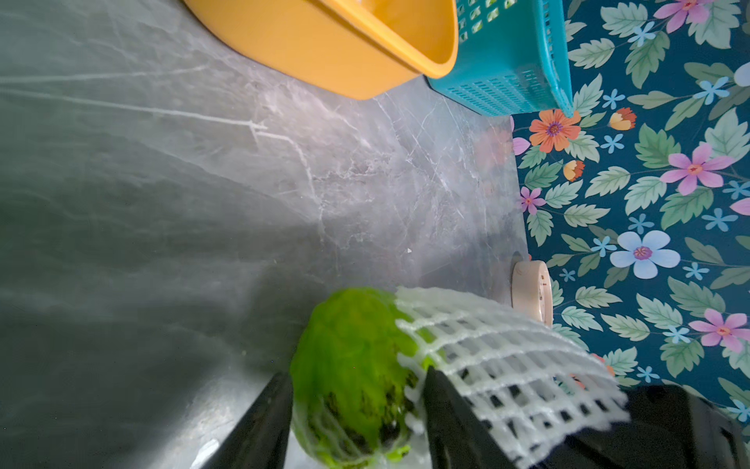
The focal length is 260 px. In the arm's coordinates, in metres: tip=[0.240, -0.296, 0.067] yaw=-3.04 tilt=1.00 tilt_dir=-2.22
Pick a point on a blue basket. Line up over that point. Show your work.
Blue basket: at (509, 77)
Spot straight below the gripper: (362, 384)
Gap right in the picture ≈ 0.168 m
Gap up in the picture ≈ 0.210 m
Picture right, in the arm's axes = (cos(yaw), sin(yaw)) = (cos(-3.04), sin(-3.04)) = (-0.995, -0.101)
Picture up, in the arm's axes = (-sin(yaw), cos(yaw)) = (0.101, -0.995)
Move = gap right · picture right + gap up · picture up = 0.168 · (-0.995, -0.101) + 0.210 · (0.101, -0.995) = (-0.146, -0.226) m
Target = tip + move = (0.240, -0.296) + (-0.146, -0.226) = (0.094, -0.522) m
Length of the move = √((-0.146)² + (-0.226)²) = 0.269 m
Lined up to begin with (within 0.02 m)? 0.269 ≥ 0.02, so no
